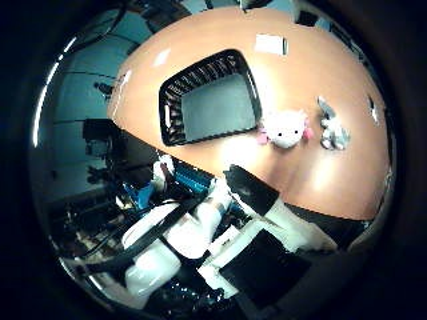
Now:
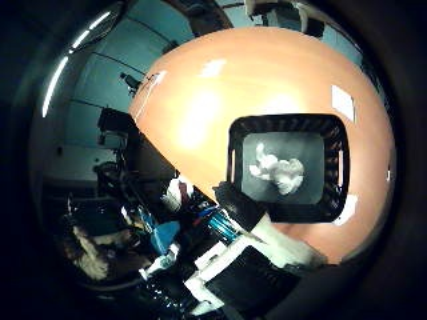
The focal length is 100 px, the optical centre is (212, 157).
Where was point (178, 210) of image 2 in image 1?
[165, 189]
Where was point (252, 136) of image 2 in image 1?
[187, 94]
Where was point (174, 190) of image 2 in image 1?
[158, 172]
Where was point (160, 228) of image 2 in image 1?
[140, 193]
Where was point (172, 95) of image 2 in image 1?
[137, 87]
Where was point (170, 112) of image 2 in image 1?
[137, 101]
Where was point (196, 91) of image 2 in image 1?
[152, 78]
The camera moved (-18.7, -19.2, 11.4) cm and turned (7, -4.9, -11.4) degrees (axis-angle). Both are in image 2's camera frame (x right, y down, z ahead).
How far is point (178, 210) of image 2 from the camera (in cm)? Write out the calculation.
In image 1: (165, 189)
Lens distortion: too large to triangulate
Depth by eye: about 110.5 cm
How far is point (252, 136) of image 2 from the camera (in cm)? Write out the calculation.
In image 1: (187, 94)
Lens distortion: too large to triangulate
Depth by eye: about 38.3 cm
